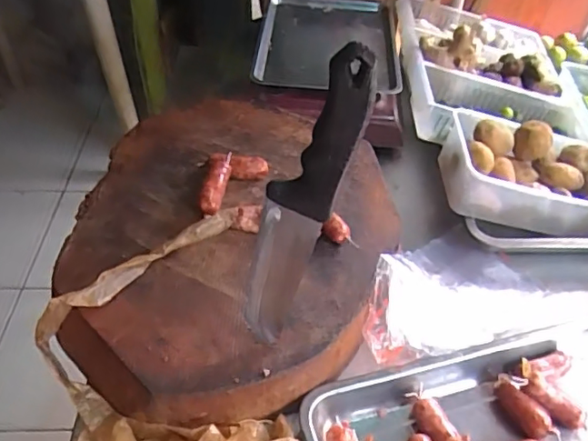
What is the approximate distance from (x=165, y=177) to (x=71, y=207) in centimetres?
118.8

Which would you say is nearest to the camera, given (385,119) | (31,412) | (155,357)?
(155,357)

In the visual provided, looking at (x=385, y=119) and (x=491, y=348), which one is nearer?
(x=491, y=348)

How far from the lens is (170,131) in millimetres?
777

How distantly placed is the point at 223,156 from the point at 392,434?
1.244ft

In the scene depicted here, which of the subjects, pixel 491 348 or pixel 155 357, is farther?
pixel 491 348

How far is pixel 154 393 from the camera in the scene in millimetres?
514

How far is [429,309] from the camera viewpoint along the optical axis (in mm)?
683

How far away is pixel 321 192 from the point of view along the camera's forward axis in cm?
39.8

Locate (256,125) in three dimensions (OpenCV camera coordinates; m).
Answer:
(-0.053, -0.136, 0.795)

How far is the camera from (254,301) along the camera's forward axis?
49.7 cm

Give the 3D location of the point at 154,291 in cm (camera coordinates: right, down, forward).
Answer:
(-14.7, 7.5, 58.9)

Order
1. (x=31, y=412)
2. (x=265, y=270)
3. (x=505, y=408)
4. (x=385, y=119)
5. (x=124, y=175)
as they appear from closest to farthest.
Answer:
(x=265, y=270) < (x=505, y=408) < (x=124, y=175) < (x=385, y=119) < (x=31, y=412)

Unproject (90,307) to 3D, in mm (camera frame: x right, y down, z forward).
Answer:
(-202, 87, 558)

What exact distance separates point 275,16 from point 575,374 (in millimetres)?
785

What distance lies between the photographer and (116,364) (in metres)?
0.541

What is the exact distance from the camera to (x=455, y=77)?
90.0cm

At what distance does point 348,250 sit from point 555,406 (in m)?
0.275

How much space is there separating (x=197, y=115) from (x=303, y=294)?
0.344 metres

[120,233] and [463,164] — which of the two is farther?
[463,164]

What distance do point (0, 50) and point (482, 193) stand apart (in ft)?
6.242

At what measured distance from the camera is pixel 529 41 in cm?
107.7

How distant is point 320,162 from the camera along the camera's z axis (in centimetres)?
38.1
